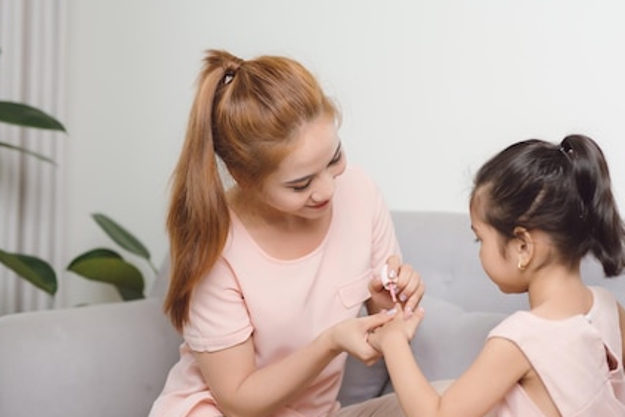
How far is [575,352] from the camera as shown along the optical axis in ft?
5.27

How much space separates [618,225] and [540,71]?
33.4 inches

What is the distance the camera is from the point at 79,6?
11.2 feet

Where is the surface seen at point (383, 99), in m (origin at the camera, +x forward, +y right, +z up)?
(2.73, 0.18, 0.27)

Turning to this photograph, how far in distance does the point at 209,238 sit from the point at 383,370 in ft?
2.00

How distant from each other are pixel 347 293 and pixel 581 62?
0.81 meters

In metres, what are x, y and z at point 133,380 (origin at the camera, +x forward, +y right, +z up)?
(2.33, -0.38, -0.36)

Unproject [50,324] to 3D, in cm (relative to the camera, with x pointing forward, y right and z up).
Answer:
(229, -54, -24)

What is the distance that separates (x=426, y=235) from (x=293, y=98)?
70 cm

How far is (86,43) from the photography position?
341 cm

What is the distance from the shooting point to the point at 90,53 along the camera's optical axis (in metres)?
3.40

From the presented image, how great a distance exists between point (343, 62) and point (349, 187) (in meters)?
0.77

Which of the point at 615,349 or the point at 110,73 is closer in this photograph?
the point at 615,349

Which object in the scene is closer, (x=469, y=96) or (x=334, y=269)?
(x=334, y=269)

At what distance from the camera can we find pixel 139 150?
3.30 m

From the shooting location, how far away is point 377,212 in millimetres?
2098

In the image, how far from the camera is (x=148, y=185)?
3.29 metres

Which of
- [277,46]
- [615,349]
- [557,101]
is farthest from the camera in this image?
[277,46]

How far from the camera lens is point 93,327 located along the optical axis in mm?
2334

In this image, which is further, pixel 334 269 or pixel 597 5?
pixel 597 5

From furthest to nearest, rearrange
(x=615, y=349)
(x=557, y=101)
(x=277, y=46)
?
1. (x=277, y=46)
2. (x=557, y=101)
3. (x=615, y=349)

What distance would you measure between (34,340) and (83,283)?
3.93 feet

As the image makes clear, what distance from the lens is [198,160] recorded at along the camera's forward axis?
1858 millimetres
